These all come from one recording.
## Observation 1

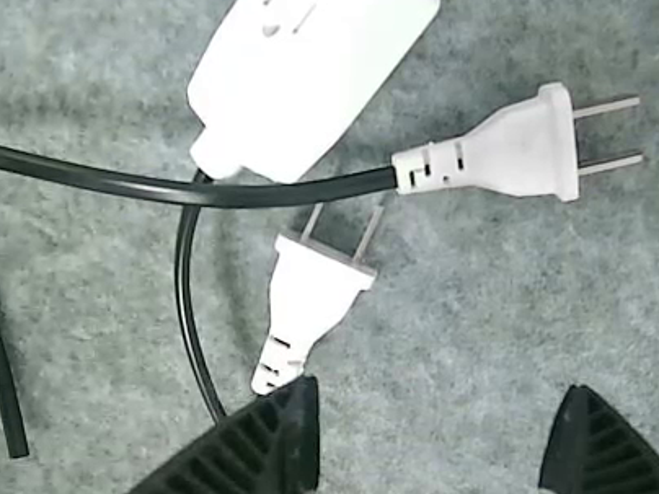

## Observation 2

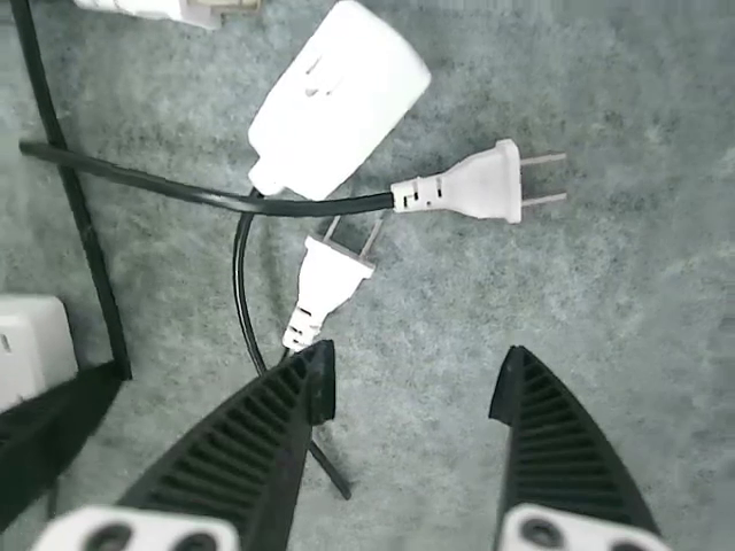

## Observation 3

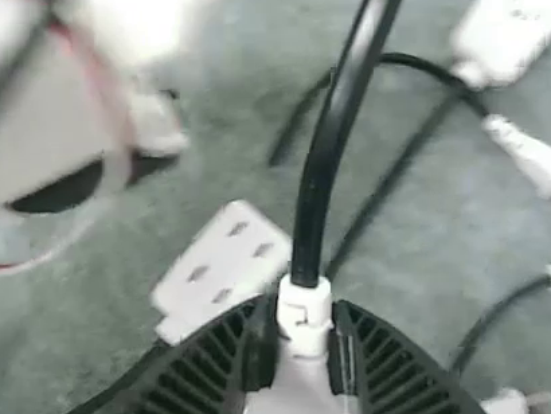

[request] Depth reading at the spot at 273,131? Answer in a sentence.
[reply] The camera's distance to the spot at 273,131 comes out to 0.252 metres.
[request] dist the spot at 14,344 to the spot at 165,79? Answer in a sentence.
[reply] Going straight from the spot at 14,344 to the spot at 165,79 covers 0.117 metres.
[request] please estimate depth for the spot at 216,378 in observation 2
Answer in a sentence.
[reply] From where the picture was taken, the spot at 216,378 in observation 2 is about 0.193 metres away.
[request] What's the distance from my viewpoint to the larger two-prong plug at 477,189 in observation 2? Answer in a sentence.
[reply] The range from the camera to the larger two-prong plug at 477,189 in observation 2 is 0.158 metres.
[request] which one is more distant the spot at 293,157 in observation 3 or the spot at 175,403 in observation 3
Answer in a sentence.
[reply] Checking the spot at 293,157 in observation 3 against the spot at 175,403 in observation 3, the farther from the camera turns out to be the spot at 293,157 in observation 3.
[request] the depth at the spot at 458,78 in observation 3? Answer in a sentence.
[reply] The depth of the spot at 458,78 in observation 3 is 0.249 metres.
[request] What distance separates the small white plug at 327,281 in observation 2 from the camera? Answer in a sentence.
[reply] From the lens, the small white plug at 327,281 in observation 2 is about 0.169 metres away.
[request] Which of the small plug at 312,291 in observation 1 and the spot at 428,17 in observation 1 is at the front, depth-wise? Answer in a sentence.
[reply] In the depth comparison of the small plug at 312,291 in observation 1 and the spot at 428,17 in observation 1, the closer one is the spot at 428,17 in observation 1.
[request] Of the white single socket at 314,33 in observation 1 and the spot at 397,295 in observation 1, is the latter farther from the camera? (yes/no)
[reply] Yes
